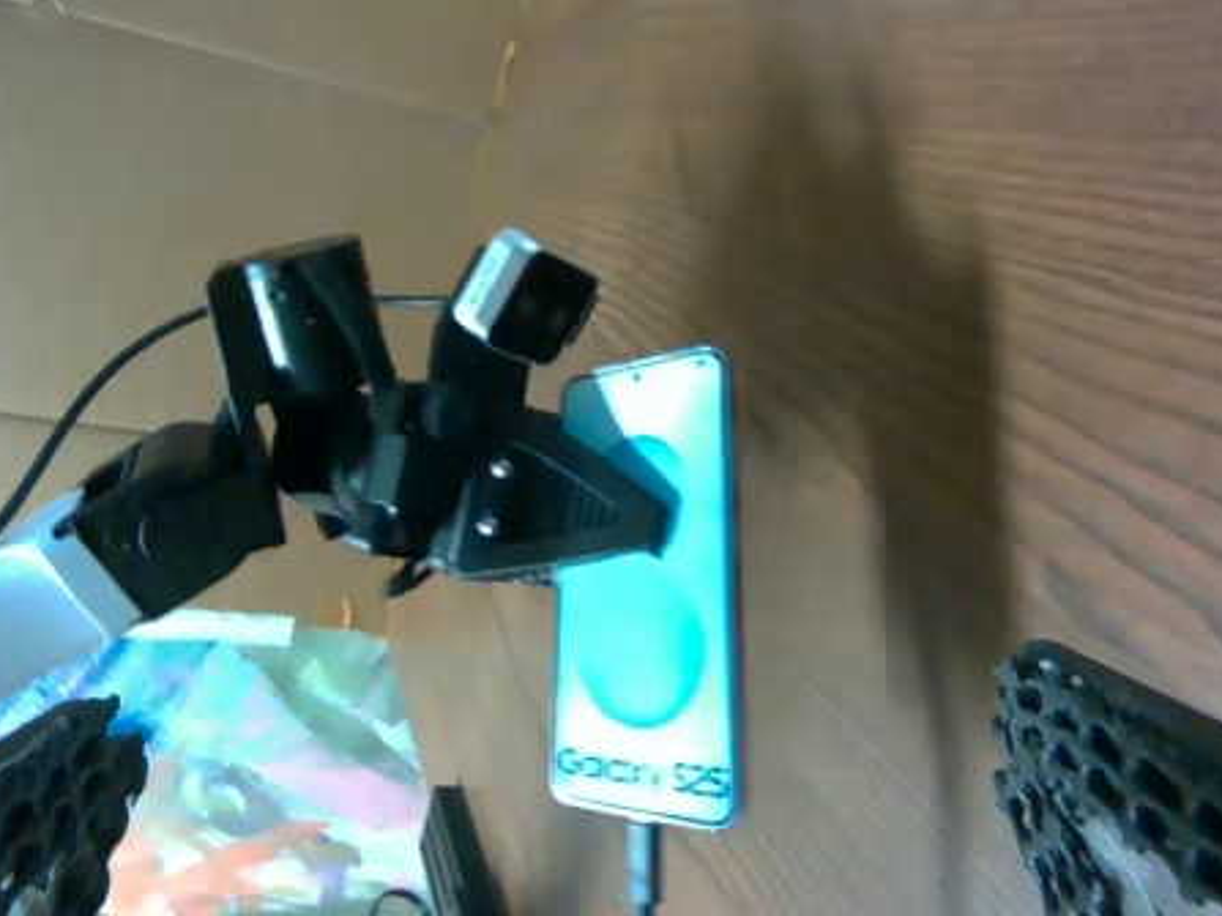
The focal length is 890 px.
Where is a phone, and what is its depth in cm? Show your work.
Location: (649, 589)
Opposite edges: (645, 356), (645, 821)
Span in pixels = 821 - 356 = 465 px
Physical span ≈ 14.3 cm
Distance = focal length × physical span / span in pixels = 890 × 14.3 / 465 = 27.4 cm
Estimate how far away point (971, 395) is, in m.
0.290
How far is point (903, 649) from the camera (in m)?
0.300
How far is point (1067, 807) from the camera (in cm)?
8.4
